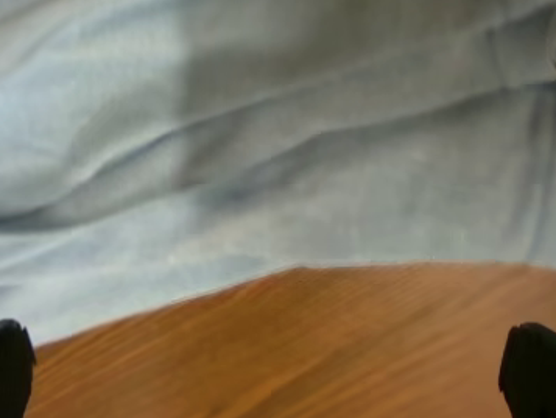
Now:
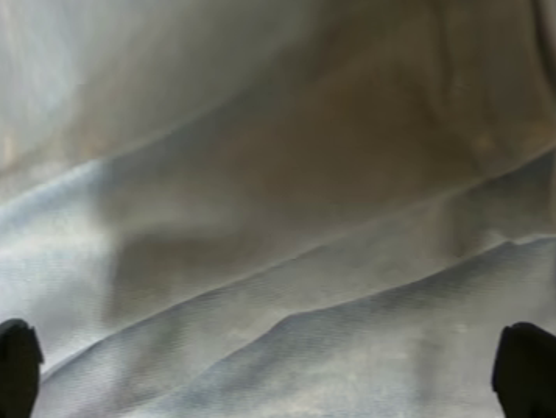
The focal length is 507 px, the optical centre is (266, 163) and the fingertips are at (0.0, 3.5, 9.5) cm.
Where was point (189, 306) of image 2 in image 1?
[249, 110]
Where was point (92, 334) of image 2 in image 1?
[164, 125]
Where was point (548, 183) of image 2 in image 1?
[546, 30]
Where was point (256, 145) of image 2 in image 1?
out of view
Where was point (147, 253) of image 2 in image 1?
[218, 63]
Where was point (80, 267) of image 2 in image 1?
[157, 72]
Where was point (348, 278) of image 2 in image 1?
[378, 100]
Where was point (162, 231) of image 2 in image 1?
[233, 46]
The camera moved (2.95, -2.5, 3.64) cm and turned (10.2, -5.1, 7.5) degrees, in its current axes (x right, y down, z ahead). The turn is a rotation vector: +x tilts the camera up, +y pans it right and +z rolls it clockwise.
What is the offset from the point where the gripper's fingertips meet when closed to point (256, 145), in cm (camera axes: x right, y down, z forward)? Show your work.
In image 1: out of view, so can't triangulate
Depth by eye ≈ 11.7 cm
Right of the camera = (x − centre x) × depth ÷ focal length = (256 − 266) × 11.7 ÷ 507 = -0.2 cm
Down from the camera = (y − centre y) × depth ÷ focal length = (145 − 163) × 11.7 ÷ 507 = -0.4 cm
From the fingertips = (right, down, depth) − fingertips = (-0.2, -0.4, 11.7) − (0.0, 3.5, 9.5) = (-0.2, -3.9, 2.2) cm
Between the fingers? no
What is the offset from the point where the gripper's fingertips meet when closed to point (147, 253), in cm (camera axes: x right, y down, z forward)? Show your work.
In image 1: (218, 63)
Lens distortion: small
Without the rotation = (218, 63) rotated by (-10.2, 5.1, -7.5) degrees = (257, 159)
Disparity in x = 257 − 147 = 110 px
Pixels from centre = 257 − 266 = -9 px
Depth = (focal length × move right − pixels from centre × move ahead) ÷ disparity = (507 × 2.95 − (-9) × 3.64) ÷ 110 = (1495.65 − (-32.76)) ÷ 110 = 1528.41 ÷ 110 = 13.9 cm
Right of the camera = (x − centre x) × depth ÷ focal length = (147 − 266) × 13.9 ÷ 507 = -3.3 cm
Down from the camera = (y − centre y) × depth ÷ focal length = (253 − 163) × 13.9 ÷ 507 = 2.5 cm
From the fingertips = (right, down, depth) − fingertips = (-3.3, 2.5, 13.9) − (0.0, 3.5, 9.5) = (-3.3, -1.0, 4.4) cm
Between the fingers? no
